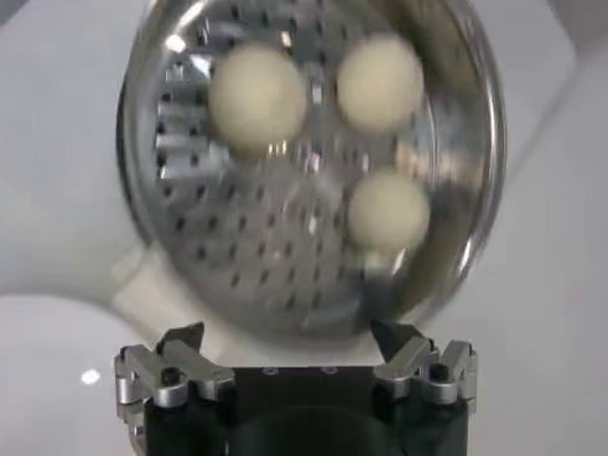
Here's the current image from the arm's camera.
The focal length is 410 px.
The depth of the spot at pixel (557, 120) is 655 mm.
The camera is separated from the spot at pixel (52, 408) by 389 mm.
Between the spot at pixel (302, 196) and the spot at pixel (547, 167), the distance is 431 mm.
The spot at pixel (443, 119) sits 388 mm from the camera.
Comparing the spot at pixel (547, 167) with the spot at pixel (302, 196), the object at greater depth is the spot at pixel (547, 167).
Going straight from the spot at pixel (557, 120) to the spot at pixel (443, 119) covers 377 mm.
